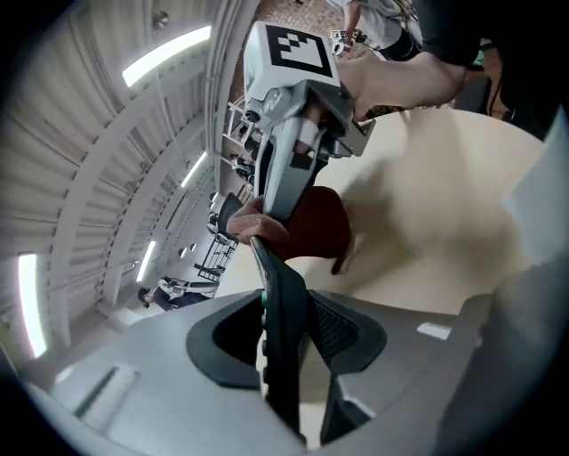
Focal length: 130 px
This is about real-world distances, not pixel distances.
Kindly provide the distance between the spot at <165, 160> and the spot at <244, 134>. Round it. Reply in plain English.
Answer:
I'd say 1.9m.
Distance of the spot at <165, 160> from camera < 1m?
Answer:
No.
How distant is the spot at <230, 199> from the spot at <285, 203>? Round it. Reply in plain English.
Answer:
Close to 1.2m.
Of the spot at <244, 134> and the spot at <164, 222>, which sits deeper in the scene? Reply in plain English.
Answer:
Looks like the spot at <164, 222>.
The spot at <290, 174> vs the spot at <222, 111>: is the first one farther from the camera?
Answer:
No.
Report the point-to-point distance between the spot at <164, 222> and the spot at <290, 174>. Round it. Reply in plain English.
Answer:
Straight line: 5.3m.
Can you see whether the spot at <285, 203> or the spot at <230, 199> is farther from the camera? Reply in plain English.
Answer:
The spot at <230, 199>, I'd say.
